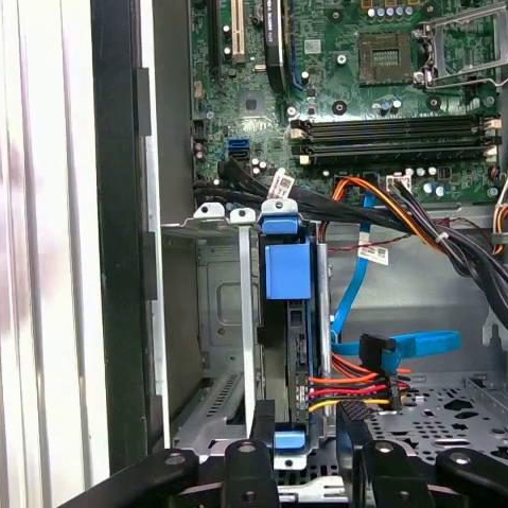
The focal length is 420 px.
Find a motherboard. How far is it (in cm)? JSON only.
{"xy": [310, 86], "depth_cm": 34.3}
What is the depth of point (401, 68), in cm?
33.7
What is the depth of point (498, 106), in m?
0.341
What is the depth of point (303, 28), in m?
0.343
